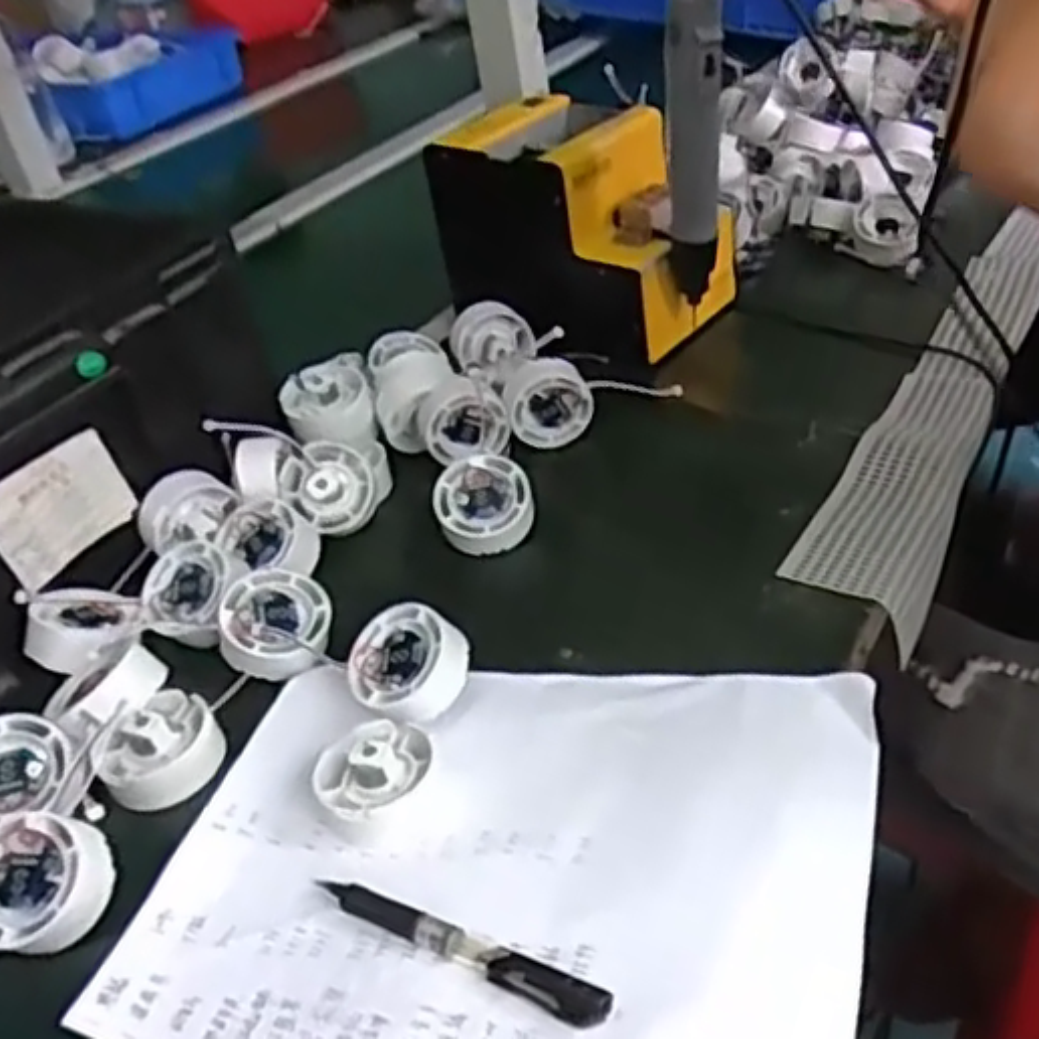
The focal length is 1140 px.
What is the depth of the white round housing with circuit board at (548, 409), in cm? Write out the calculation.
Opposite edges: (502, 399), (594, 399)
Real span across the line of sight ≈ 6.1 cm
Span in the image = 594 − 502 = 92 px
Depth = focal length × real span / span in the image = 1140 × 6.1 / 92 = 75.6 cm
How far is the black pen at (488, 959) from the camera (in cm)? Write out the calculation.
Opposite edges: (319, 884), (610, 1014)
Real span across the line of sight ≈ 12.5 cm
Span in the image = √((610 − 319)² + (1014 − 884)²) = 319 px
Depth = focal length × real span / span in the image = 1140 × 12.5 / 319 = 44.7 cm
